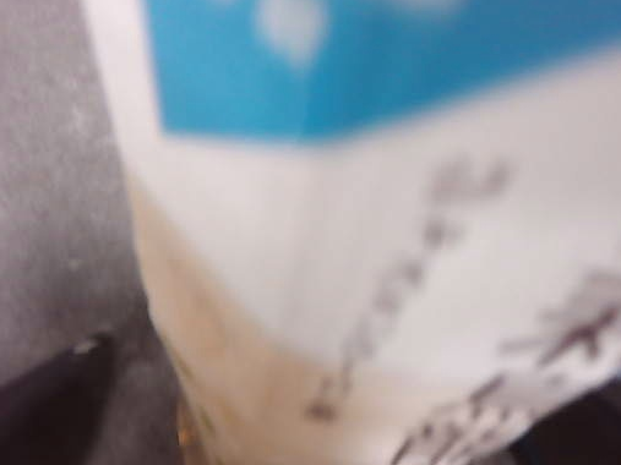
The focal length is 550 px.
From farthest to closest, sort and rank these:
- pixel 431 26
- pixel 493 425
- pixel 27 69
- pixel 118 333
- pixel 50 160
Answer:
pixel 27 69 → pixel 50 160 → pixel 118 333 → pixel 493 425 → pixel 431 26

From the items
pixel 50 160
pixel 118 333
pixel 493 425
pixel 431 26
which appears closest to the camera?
pixel 431 26

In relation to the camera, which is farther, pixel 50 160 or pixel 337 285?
pixel 50 160

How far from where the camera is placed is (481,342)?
53mm

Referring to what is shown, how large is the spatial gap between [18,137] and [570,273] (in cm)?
22.6

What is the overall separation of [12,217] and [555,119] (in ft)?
0.67

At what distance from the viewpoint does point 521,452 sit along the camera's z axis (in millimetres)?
180

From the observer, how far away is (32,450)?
9.5cm

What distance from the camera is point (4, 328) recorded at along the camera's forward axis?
0.18 metres

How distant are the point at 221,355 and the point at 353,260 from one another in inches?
1.11

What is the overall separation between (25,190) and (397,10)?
0.20 m

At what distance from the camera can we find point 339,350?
0.175ft

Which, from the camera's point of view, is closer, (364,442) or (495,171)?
(495,171)

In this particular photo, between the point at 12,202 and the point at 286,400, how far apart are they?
181mm

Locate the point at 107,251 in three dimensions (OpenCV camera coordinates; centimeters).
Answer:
(-7.3, 0.7, 20.0)

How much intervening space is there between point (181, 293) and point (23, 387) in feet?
0.16

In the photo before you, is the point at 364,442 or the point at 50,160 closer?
the point at 364,442

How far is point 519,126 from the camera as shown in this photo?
0.04 m

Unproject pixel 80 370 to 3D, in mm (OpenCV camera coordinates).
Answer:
(-44, 26, 107)

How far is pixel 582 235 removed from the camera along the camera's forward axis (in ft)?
0.15

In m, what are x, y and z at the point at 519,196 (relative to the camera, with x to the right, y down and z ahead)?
(0.017, -0.003, 0.045)

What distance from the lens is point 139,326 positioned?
0.612ft

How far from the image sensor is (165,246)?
6.6 centimetres
